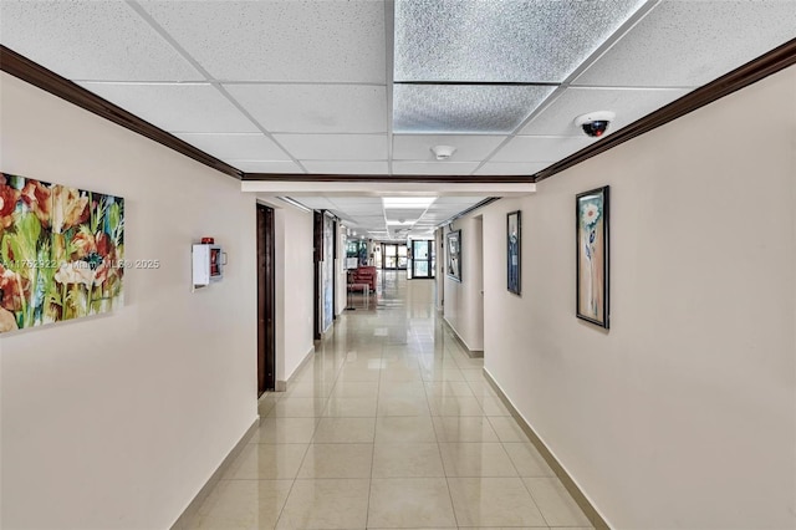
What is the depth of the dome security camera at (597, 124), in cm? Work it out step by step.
Edge pixels: (574, 123), (615, 114)
True size ≈ 20.9 cm
Size in pixels = √((615 - 574)² + (123 - 114)²) = 42 px
Focal length ≈ 400 px
Distance = focal length · true size / size in pixels = 400 · 20.9 / 42 = 199.0 cm
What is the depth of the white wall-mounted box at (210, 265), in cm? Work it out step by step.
Edge pixels: (204, 243), (204, 286)
True size ≈ 28.2 cm
Size in pixels = 286 - 243 = 43 px
Distance = focal length · true size / size in pixels = 400 · 28.2 / 43 = 262.3 cm
